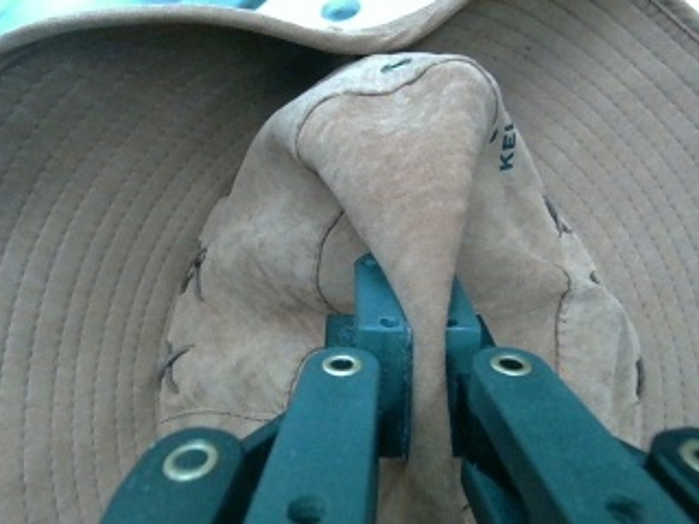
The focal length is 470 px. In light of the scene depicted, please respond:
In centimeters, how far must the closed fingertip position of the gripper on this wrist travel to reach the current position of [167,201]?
12.9

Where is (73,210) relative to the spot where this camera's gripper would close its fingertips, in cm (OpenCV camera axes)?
(-11.6, -2.6, 6.7)

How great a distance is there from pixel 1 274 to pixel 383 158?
15.2cm

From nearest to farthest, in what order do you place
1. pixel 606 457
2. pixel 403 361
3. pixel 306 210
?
pixel 606 457
pixel 403 361
pixel 306 210

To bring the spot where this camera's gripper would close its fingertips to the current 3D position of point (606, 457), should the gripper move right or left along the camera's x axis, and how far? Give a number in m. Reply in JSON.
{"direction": "right", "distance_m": 0.020}

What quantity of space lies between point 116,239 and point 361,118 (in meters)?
0.133

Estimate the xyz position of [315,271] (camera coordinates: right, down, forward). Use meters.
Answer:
(-0.010, 0.003, 0.145)

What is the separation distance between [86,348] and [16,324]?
1.05 inches

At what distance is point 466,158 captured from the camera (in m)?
0.094

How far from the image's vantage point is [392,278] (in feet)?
0.302

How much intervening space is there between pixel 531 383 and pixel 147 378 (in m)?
0.178

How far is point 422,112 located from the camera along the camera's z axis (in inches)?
3.94

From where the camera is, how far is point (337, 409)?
0.065 meters

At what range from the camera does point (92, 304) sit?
0.191m

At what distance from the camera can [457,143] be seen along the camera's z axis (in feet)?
0.309

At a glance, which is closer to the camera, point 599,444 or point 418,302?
point 599,444

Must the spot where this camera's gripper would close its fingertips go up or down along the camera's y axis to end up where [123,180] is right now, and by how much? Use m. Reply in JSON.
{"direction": "up", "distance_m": 0.039}

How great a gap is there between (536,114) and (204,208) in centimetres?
15.6

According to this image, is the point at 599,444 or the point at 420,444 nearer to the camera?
the point at 599,444

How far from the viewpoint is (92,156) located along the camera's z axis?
176 mm

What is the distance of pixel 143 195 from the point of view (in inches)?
7.66

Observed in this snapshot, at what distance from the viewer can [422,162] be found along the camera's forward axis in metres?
0.095

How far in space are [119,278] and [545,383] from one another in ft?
0.582

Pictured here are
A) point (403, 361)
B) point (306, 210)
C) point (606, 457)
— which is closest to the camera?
point (606, 457)

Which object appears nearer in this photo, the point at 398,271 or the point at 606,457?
the point at 606,457

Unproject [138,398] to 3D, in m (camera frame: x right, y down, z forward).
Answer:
(-0.090, 0.058, 0.200)

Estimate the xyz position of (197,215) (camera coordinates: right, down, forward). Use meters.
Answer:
(-0.067, -0.021, 0.209)
